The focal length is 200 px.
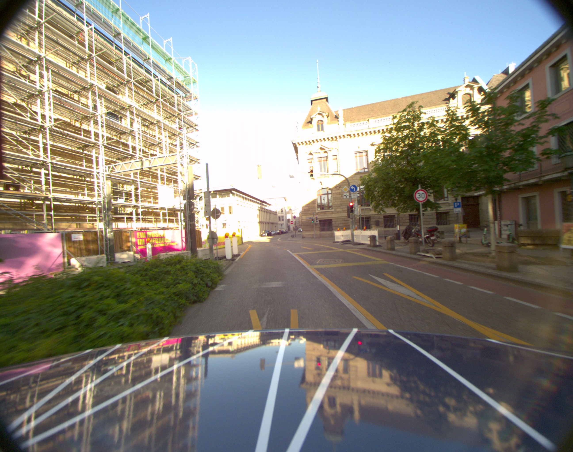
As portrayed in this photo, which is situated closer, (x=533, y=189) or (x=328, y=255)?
(x=328, y=255)

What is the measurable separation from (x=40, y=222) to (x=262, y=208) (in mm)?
50292

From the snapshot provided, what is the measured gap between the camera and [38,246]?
8.15 meters

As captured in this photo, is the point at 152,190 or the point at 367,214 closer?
the point at 152,190

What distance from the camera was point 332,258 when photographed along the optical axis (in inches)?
419

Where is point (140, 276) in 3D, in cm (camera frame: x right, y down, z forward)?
(-311, 101, 426)

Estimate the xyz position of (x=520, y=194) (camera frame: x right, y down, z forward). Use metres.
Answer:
(16.03, -2.33, 13.84)

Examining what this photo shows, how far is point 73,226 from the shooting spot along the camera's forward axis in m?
14.2

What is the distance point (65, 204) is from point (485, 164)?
2224cm

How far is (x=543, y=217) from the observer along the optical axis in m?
12.4

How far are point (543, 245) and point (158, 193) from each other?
27976 mm

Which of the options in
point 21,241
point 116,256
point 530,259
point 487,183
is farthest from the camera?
point 116,256

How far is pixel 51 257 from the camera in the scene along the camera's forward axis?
8511mm

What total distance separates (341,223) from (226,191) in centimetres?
2894

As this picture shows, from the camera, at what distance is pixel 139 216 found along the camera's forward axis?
16080 millimetres

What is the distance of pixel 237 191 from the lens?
48538 millimetres

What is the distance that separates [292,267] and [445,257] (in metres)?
5.65

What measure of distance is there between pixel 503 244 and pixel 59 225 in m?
29.3

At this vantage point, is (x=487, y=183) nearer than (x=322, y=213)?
Yes

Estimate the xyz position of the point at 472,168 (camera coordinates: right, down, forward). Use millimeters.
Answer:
(6876, -2232, 7471)

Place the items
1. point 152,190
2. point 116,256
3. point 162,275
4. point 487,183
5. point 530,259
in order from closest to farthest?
point 162,275
point 487,183
point 530,259
point 116,256
point 152,190

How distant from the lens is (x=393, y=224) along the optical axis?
28.4 metres

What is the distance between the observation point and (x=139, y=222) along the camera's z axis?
18.7m
